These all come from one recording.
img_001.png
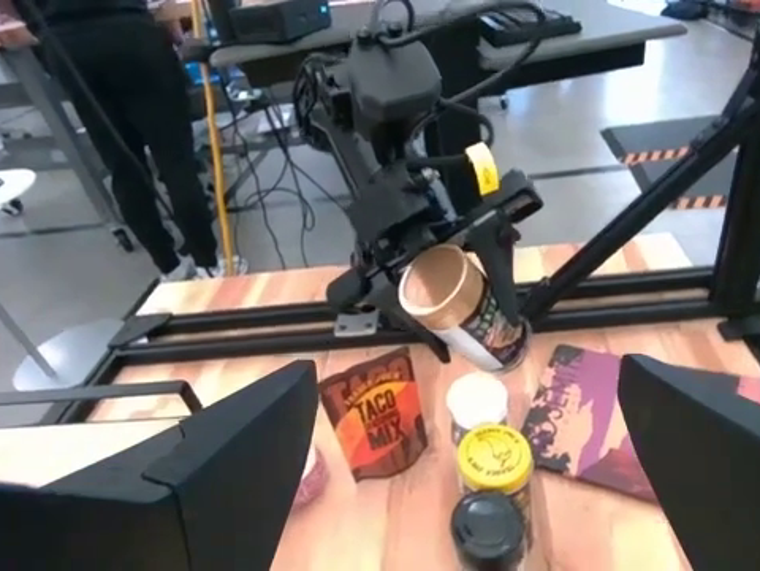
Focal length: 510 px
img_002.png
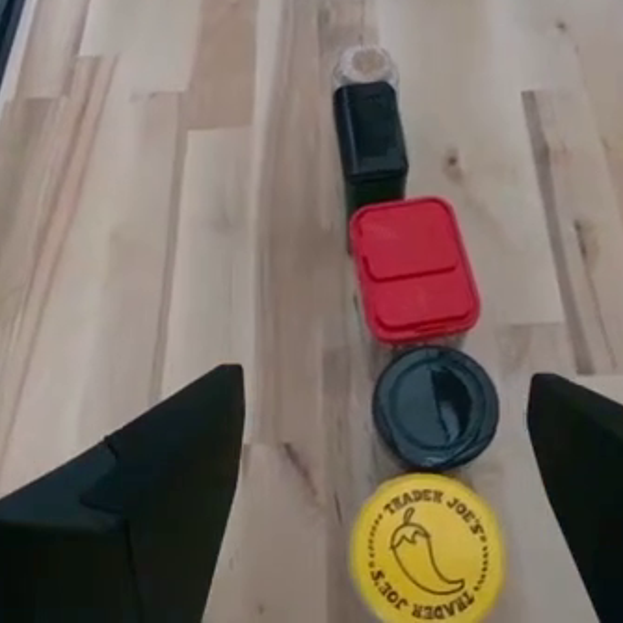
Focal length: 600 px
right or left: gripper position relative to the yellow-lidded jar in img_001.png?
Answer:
left
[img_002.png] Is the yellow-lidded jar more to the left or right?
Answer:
right
